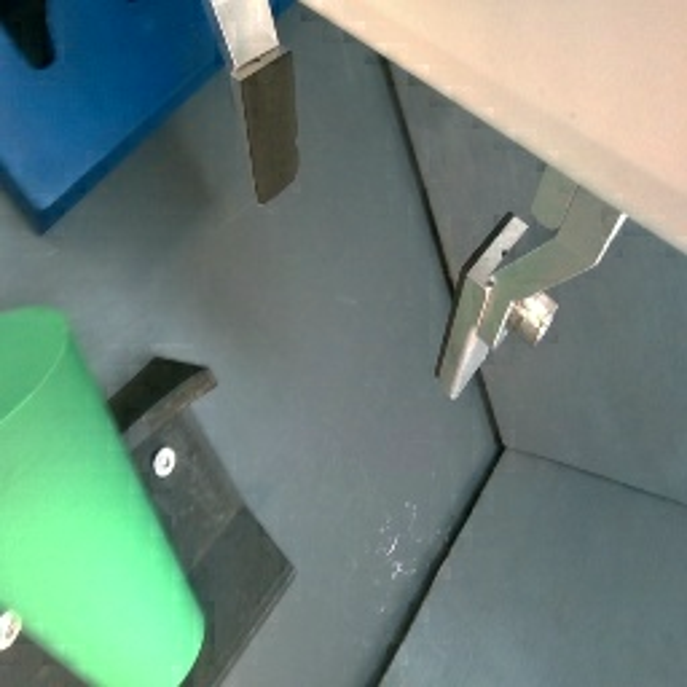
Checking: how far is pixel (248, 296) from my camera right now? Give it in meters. 0.240 meters.
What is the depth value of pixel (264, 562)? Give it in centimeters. 21.8 centimeters.
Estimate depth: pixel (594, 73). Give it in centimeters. 6.8 centimeters.
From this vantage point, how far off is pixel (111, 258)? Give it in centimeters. 19.8 centimeters.
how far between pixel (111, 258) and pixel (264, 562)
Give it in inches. 5.4 inches.
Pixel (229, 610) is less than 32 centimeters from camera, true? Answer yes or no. Yes.
